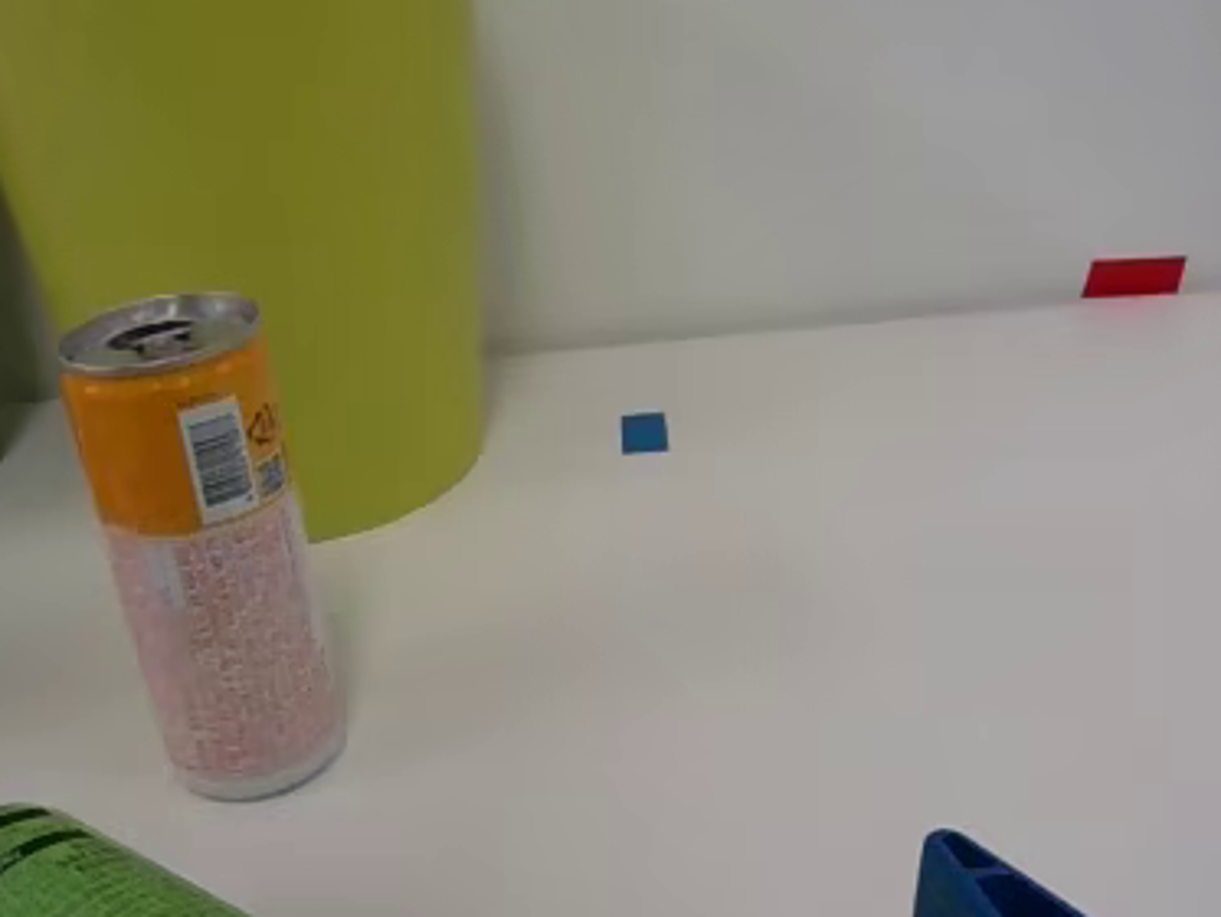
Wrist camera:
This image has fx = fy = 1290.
The orange-pink can is roughly 1.9in across.
Of the orange-pink can and the light green bin, the lower depth value goes to the orange-pink can.
Along its longest axis, the orange-pink can measures 5.5in.
